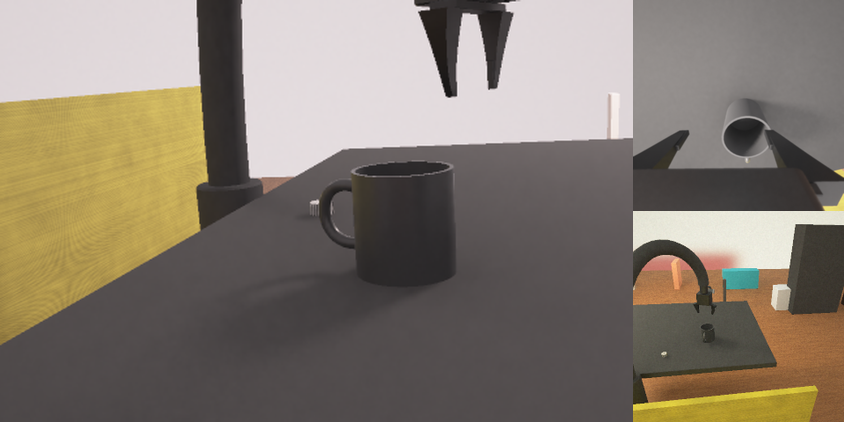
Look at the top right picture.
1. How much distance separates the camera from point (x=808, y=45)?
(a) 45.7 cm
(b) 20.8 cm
(b) 20.8 cm
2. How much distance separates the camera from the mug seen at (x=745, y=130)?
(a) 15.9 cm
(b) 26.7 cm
(b) 26.7 cm
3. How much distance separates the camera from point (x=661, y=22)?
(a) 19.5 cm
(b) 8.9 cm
(a) 19.5 cm
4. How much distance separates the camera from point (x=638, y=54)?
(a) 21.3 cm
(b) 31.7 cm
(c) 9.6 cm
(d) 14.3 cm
(a) 21.3 cm
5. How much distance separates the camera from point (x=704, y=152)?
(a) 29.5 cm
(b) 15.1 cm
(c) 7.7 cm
(a) 29.5 cm
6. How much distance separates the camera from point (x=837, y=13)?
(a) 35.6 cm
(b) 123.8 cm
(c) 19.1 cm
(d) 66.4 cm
(c) 19.1 cm
